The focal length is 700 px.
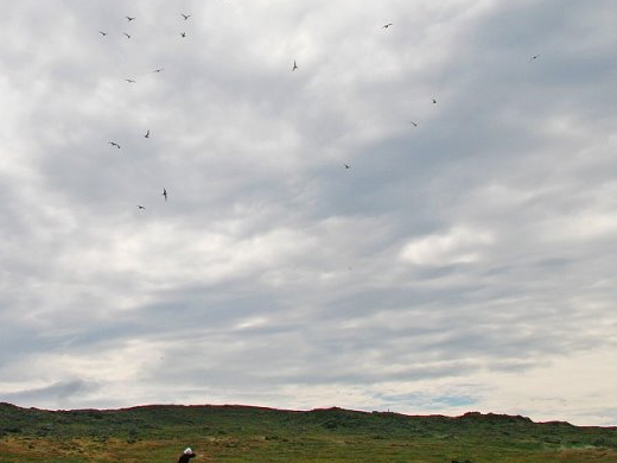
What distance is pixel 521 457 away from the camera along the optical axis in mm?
77549

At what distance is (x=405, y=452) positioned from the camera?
80.5 meters

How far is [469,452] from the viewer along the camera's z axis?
81.9 meters

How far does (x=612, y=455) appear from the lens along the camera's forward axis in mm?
78142

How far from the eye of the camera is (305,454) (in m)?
78.6

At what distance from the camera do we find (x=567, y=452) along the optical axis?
81.2 meters
